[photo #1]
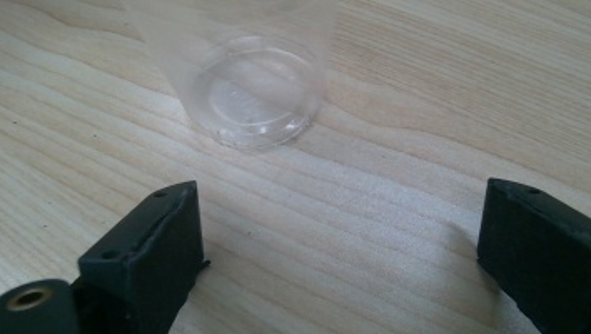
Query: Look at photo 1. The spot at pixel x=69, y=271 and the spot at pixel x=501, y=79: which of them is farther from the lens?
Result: The spot at pixel x=501, y=79
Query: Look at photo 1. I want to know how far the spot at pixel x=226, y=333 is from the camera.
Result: 9.2 cm
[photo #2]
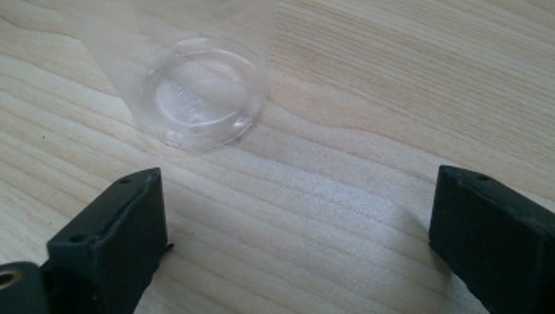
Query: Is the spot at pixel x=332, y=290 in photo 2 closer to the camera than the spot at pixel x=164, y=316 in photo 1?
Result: No
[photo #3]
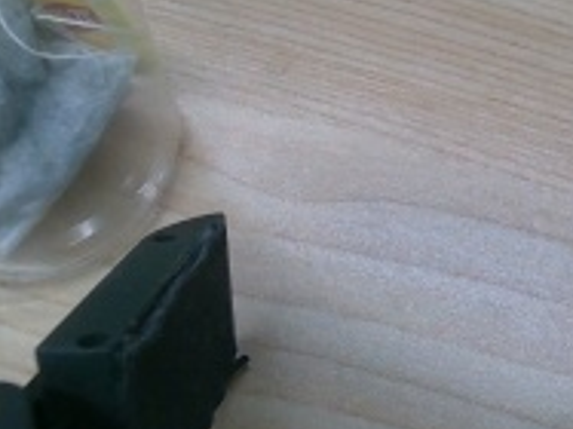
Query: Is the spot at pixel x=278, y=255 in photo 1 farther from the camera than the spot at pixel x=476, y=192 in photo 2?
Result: Yes
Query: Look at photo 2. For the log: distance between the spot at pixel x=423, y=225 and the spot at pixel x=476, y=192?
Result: 3.5 cm
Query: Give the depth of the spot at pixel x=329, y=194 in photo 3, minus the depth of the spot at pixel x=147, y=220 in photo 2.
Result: 4.2 cm
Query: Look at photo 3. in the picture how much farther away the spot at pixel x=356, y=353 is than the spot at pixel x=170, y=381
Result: 3.2 cm
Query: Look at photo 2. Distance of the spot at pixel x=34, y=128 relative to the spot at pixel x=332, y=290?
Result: 11.4 cm
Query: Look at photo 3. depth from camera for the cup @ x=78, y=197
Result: 12.4 cm
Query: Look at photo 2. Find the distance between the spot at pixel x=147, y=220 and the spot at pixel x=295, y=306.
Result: 4.6 cm
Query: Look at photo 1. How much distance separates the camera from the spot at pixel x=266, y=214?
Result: 10.8 cm
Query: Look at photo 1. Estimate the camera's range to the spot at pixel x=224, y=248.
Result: 10.4 cm
